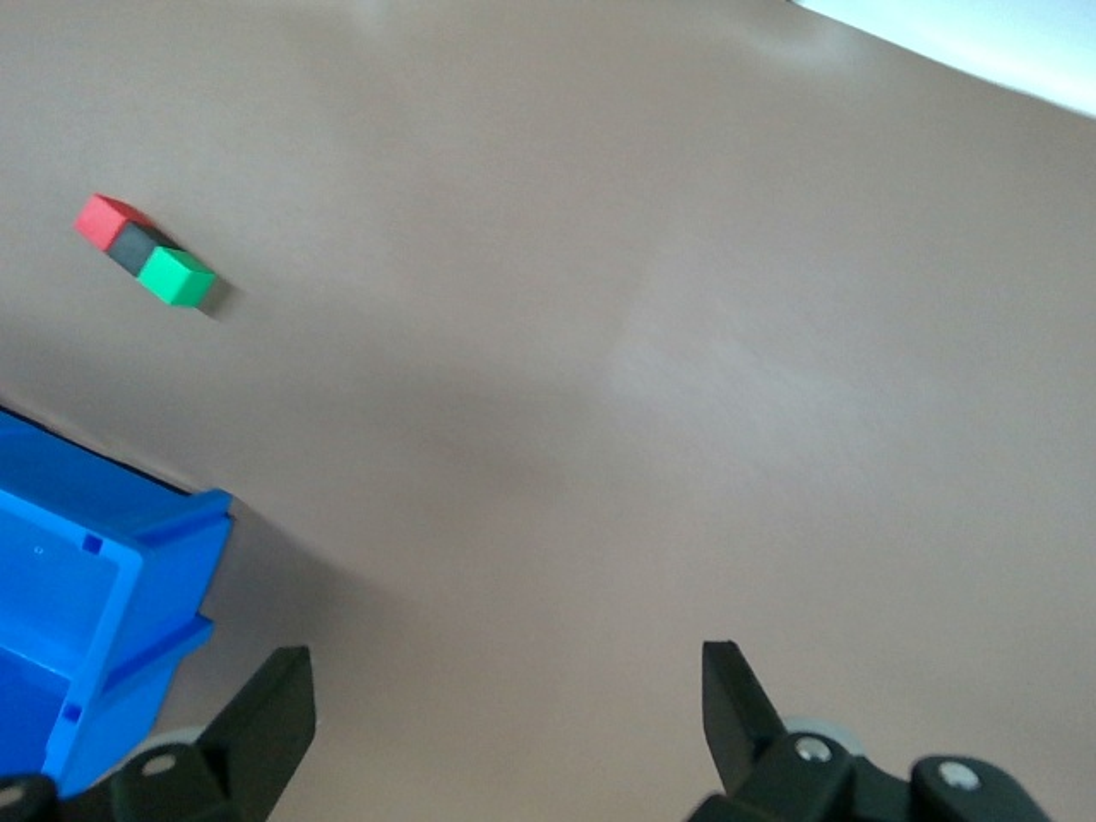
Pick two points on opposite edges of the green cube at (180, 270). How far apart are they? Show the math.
True size ≈ 4.5 cm
Edge pixels: (162, 298), (191, 255)
Size in pixels = √((191 - 162)² + (298 - 255)²) = 52 px
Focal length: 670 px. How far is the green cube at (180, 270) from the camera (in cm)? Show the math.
Distance from the camera = focal length × true size / size in pixels = 670 × 4.5 / 52 = 58.0 cm
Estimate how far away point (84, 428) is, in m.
0.59
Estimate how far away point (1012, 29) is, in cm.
49.8
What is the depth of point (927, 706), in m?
0.54
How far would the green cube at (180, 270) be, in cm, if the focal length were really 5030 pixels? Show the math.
Distance from the camera = focal length × true size / size in pixels = 5030 × 4.5 / 52 = 435.3 cm
